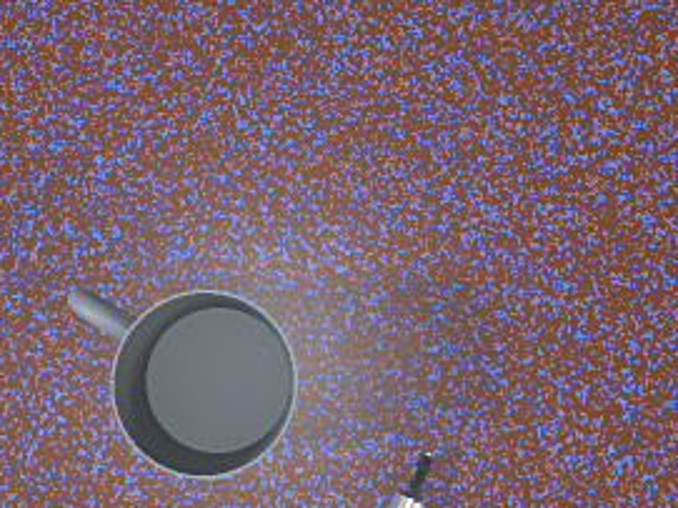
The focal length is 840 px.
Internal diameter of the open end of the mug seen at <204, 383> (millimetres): 73
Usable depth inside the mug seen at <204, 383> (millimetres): 61
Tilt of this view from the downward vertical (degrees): 8
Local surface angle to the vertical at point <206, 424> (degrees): 90
